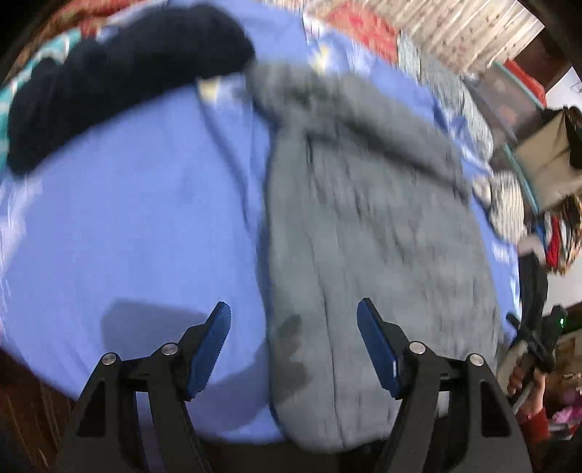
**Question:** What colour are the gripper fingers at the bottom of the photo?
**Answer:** The gripper fingers are black.

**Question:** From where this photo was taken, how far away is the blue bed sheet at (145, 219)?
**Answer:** Depth: 19 centimeters.

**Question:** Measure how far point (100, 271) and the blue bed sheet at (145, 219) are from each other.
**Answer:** About 7 centimeters apart.

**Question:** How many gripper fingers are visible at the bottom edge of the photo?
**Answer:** Two

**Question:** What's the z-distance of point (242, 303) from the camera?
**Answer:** Somewhere near 19 centimeters.

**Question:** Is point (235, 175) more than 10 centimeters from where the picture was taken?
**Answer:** Yes

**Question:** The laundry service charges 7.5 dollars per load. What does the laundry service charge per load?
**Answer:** 7.5 dollars

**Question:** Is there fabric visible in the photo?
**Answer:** Yes, there is.

